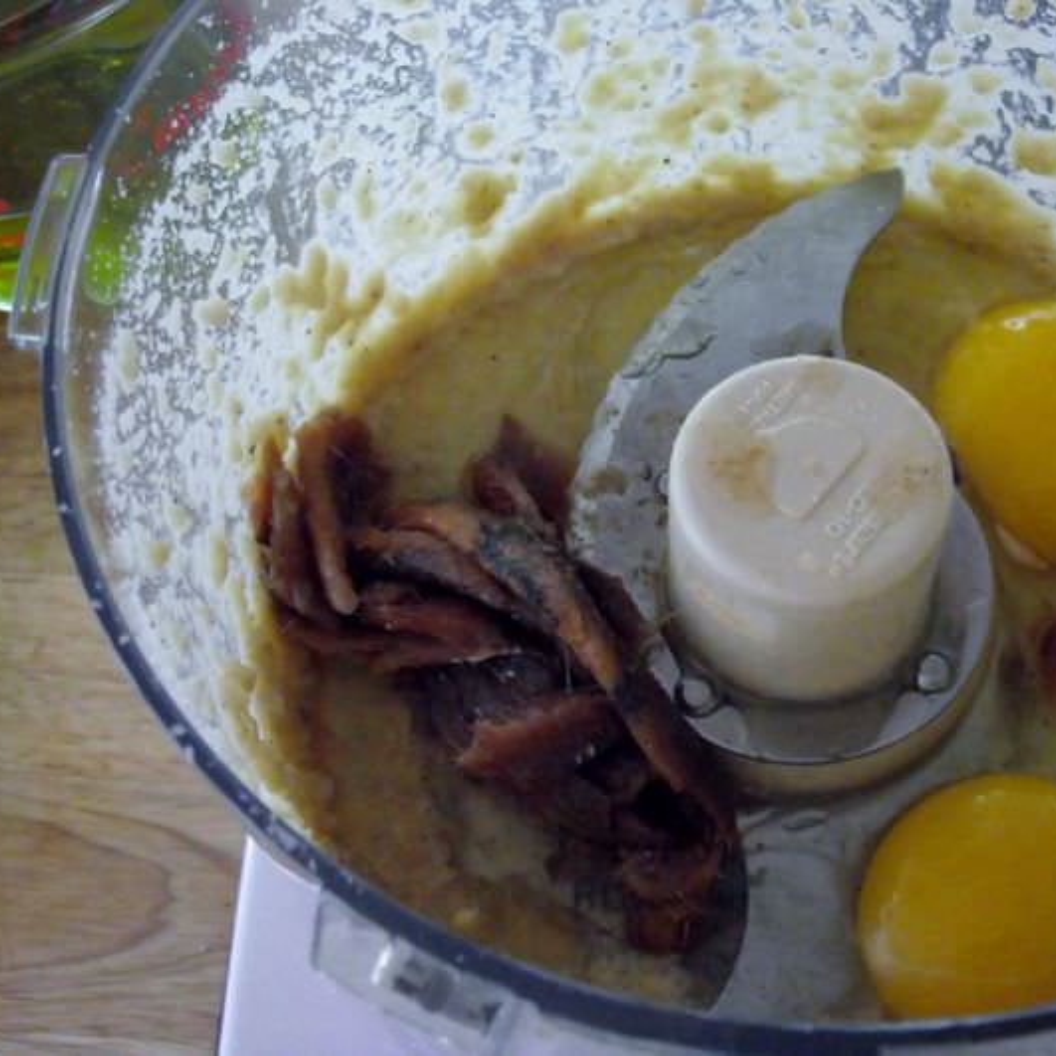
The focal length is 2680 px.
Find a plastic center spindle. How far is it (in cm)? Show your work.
Position in the image: (804, 528)
Edge pixels: (788, 699), (824, 360)
Apparent size = sqrt((824 - 788)^2 + (699 - 360)^2) = 341 px
True size ≈ 4.6 cm
Depth = focal length * true size / apparent size = 2680 * 4.6 / 341 = 36.2 cm
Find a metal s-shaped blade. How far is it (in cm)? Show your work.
Position in the image: (704, 352)
Edge pixels: (581, 559), (891, 170)
Apparent size = sqrt((891 - 581)^2 + (559 - 170)^2) = 497 px
True size ≈ 7.6 cm
Depth = focal length * true size / apparent size = 2680 * 7.6 / 497 = 41.0 cm
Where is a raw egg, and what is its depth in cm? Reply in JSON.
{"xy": [1001, 899], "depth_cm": 35.7}
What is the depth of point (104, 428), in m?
0.342
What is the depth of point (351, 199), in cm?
41.0
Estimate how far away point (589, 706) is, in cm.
37.3
